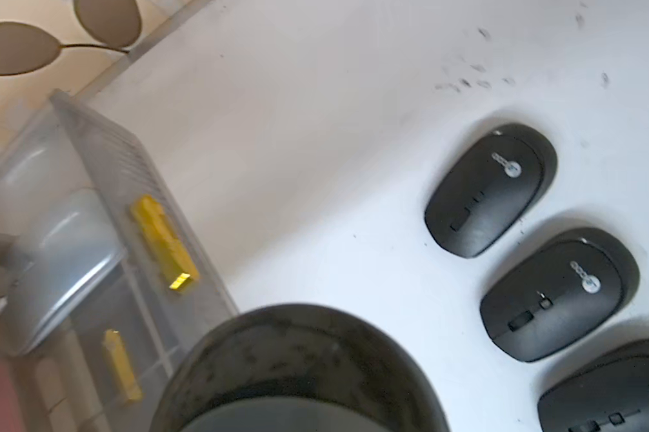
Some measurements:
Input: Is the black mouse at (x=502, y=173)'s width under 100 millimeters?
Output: Yes.
